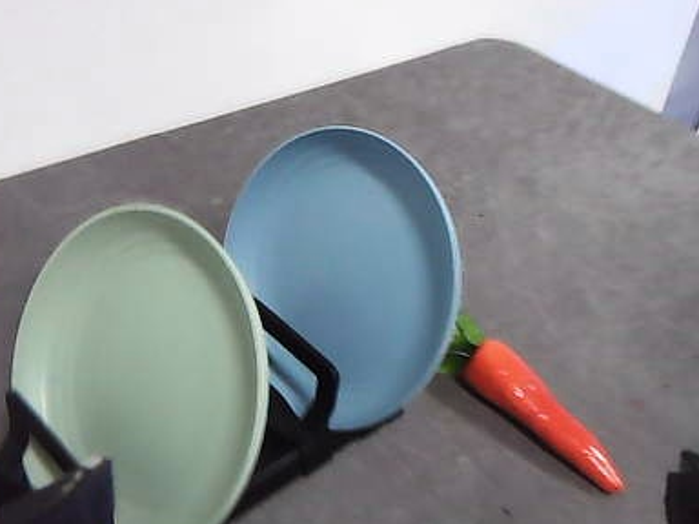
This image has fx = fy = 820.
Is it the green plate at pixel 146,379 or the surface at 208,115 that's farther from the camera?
The farther one is the surface at 208,115.
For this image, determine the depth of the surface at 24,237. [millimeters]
711 millimetres.
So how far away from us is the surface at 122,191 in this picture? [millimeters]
Looks like 781 millimetres.
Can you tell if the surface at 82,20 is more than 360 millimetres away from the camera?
yes
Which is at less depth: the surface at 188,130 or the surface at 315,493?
the surface at 315,493
